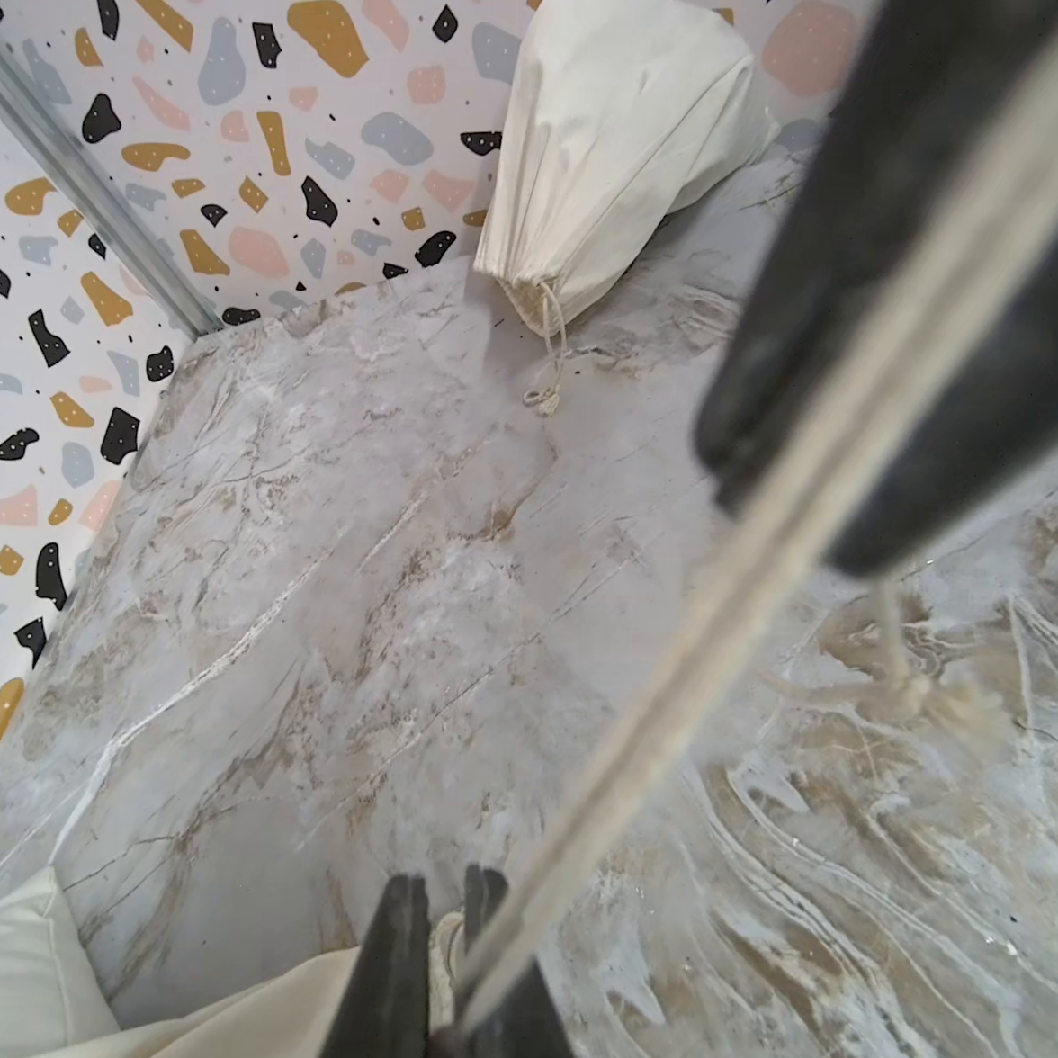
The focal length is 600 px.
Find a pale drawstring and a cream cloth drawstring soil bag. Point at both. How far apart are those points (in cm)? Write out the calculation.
Pale drawstring: pixel (545, 398), depth ≈ 39.7 cm
Cream cloth drawstring soil bag: pixel (635, 110), depth ≈ 37.1 cm
Offset in the image plane ≈ 16.8 cm
Depth offset = 39.7 - 37.1 = 2.6 cm
Total distance = sqrt(offset in the image plane^2 + depth offset^2) = sqrt(16.8^2 + 2.6^2) = 17.0 cm
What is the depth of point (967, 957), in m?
0.202
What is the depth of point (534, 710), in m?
0.299
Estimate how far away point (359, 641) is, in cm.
35.9
